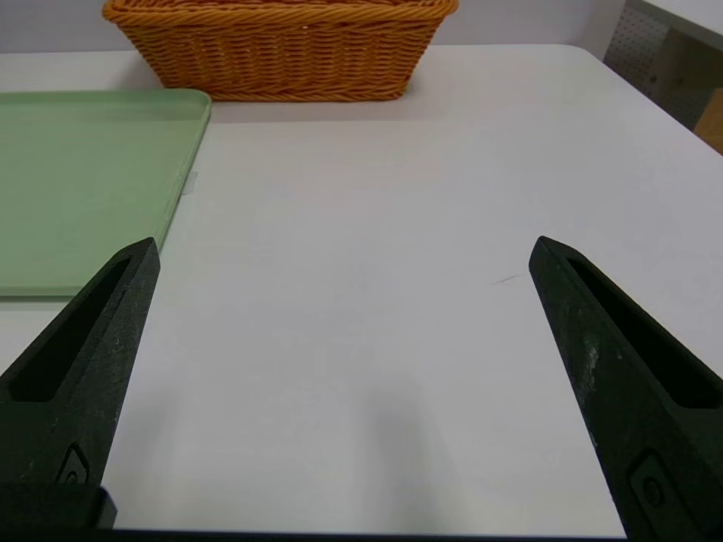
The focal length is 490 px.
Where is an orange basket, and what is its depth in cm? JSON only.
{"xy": [245, 50], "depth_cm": 41.0}
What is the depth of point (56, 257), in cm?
28.9
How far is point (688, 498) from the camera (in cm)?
6.6
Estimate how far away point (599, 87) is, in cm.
46.4
